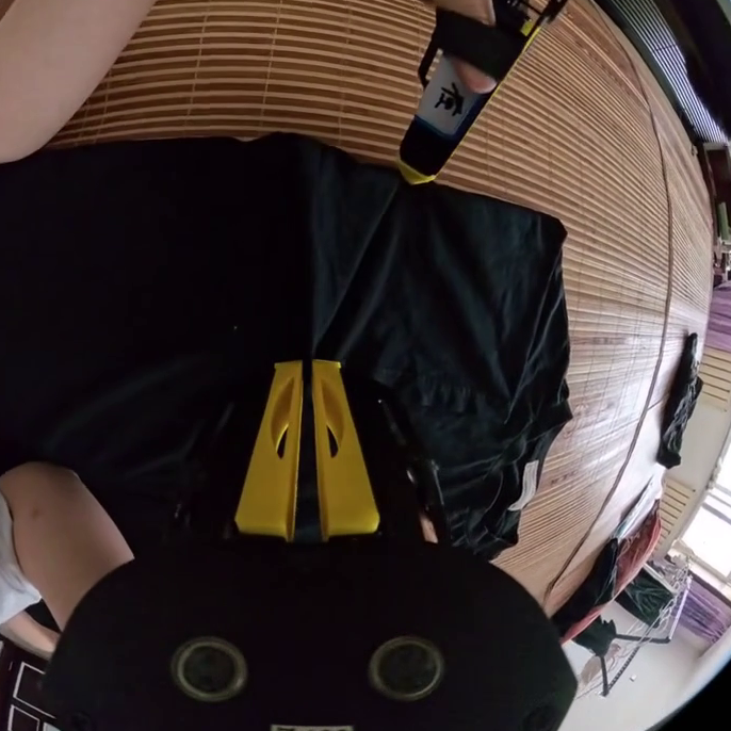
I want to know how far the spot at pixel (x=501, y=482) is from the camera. 42.9 centimetres
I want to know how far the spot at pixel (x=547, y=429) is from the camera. 42.3 centimetres
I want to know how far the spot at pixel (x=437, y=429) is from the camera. 35.3 centimetres
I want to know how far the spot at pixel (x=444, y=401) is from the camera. 34.4 centimetres
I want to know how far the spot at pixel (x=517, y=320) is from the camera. 35.3 centimetres
